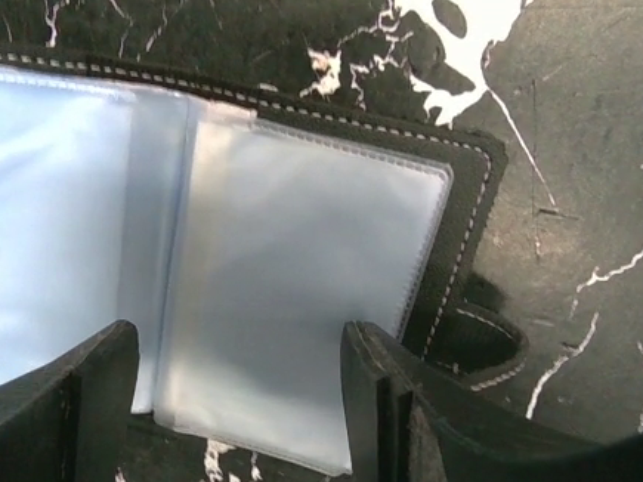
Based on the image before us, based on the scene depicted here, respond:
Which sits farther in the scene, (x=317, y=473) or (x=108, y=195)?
(x=317, y=473)

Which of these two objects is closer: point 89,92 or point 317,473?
point 89,92

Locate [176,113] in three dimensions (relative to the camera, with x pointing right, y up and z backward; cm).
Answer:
(-3.4, 3.0, -13.4)

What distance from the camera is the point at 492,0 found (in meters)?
0.13

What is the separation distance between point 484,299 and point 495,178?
3.2 centimetres

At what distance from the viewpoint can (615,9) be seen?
126mm

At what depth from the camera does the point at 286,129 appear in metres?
0.14

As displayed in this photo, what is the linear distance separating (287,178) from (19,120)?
0.06 metres

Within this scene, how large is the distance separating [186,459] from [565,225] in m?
0.13

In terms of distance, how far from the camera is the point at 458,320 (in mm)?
154

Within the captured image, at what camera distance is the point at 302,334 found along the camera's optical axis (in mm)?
153

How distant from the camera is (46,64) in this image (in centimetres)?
12.5

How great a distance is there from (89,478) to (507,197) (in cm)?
10.9

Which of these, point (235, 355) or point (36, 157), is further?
point (235, 355)

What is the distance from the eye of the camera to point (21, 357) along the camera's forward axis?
151 millimetres

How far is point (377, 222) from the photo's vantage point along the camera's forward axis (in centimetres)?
14.2

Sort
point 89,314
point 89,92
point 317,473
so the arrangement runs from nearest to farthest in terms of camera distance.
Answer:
1. point 89,92
2. point 89,314
3. point 317,473

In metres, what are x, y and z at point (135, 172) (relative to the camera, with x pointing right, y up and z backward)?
(-0.045, 0.017, -0.138)

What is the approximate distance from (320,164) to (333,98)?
1.6cm

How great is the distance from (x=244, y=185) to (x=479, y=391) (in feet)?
0.28

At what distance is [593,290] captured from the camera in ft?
0.48

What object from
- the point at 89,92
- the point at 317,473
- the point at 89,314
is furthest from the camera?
the point at 317,473

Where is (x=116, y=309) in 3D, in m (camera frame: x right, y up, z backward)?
(-0.055, -0.018, -0.151)
